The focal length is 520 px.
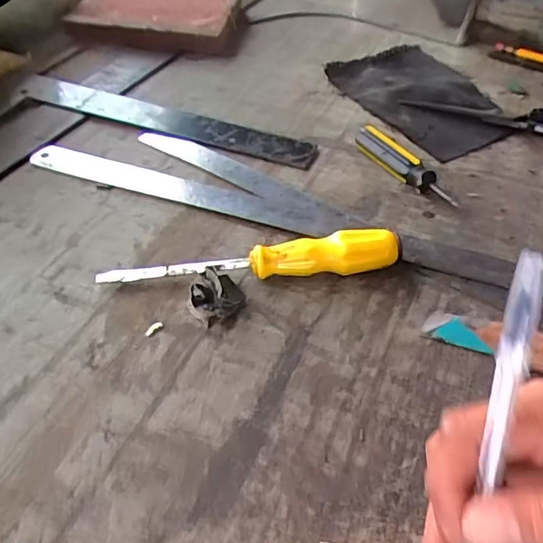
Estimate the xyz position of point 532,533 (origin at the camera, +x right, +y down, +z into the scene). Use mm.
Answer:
(89, 90, 177)

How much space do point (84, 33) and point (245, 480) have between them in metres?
0.55

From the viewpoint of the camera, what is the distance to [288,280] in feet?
1.17

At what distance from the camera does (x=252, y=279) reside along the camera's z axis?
357mm

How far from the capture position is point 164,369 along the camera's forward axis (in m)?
0.31

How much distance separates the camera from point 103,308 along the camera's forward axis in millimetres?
337

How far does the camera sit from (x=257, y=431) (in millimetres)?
280

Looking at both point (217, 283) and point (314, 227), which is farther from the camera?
point (314, 227)

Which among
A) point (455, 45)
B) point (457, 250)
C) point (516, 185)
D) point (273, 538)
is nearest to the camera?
point (273, 538)

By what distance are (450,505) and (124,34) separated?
596mm

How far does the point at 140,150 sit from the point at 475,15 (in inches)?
18.75

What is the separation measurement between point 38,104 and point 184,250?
264 millimetres

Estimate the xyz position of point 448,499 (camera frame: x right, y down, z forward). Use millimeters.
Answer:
(66, 85, 193)

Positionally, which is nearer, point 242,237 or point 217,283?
point 217,283

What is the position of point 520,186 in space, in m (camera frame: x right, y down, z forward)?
(0.215, -0.073, 0.446)

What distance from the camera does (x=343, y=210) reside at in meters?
0.41

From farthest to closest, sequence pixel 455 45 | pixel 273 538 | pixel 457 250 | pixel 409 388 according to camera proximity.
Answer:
pixel 455 45, pixel 457 250, pixel 409 388, pixel 273 538

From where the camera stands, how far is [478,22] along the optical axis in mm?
667

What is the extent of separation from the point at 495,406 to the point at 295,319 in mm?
163

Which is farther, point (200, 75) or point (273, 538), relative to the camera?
point (200, 75)

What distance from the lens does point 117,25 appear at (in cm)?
60.3

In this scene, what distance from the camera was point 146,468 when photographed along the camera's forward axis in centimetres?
26.4

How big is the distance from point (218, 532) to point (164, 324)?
13.0 centimetres
